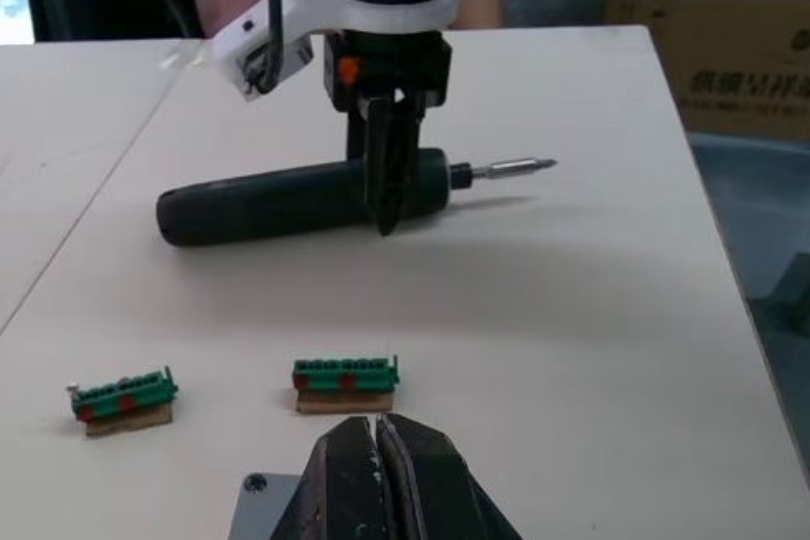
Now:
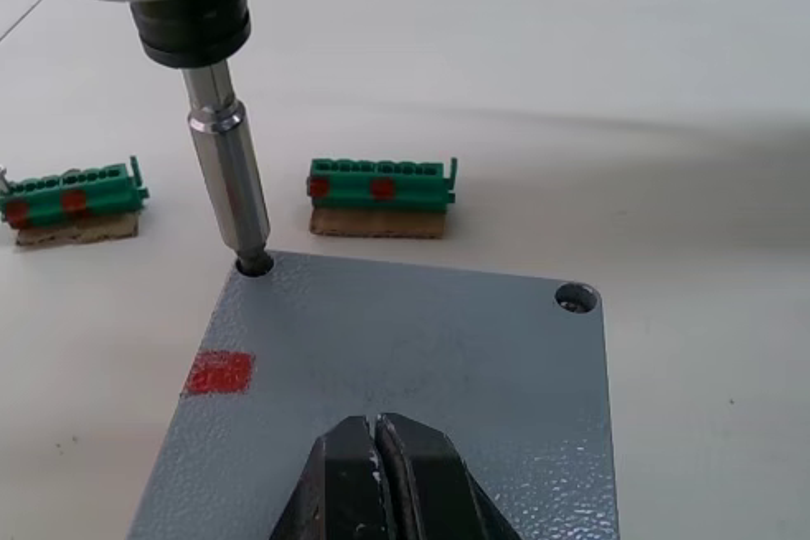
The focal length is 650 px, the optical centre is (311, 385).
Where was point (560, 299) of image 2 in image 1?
hidden
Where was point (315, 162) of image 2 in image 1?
[297, 363]
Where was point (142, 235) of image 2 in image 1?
[176, 421]
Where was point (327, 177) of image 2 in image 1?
[306, 374]
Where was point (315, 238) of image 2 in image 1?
[302, 417]
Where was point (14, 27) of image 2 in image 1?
[63, 240]
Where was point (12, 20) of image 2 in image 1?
[62, 235]
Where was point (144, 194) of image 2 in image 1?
[175, 389]
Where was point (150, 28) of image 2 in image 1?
moved
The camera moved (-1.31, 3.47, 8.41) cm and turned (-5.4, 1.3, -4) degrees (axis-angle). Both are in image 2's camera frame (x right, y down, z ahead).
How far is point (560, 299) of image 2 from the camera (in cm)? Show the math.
Same point in image 1: hidden, so can't triangulate
Depth ≈ 12.5 cm
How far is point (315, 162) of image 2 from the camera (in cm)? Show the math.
Same point in image 1: (297, 363)
Lens distortion: small
Without the rotation = (297, 363) rotated by (5.4, -1.3, 4) degrees = (286, 300)
Shift in y = 300 - 162 = 138 px
Pixels from centre = 300 - 385 = -85 px
Depth = (focal length × move down - pixels from centre × move ahead) / shift = (650 × 3.47 - (-85) × 8.41) / 138 = (2255.5 - (-714.85)) / 138 = 2970.35 / 138 = 21.5 cm
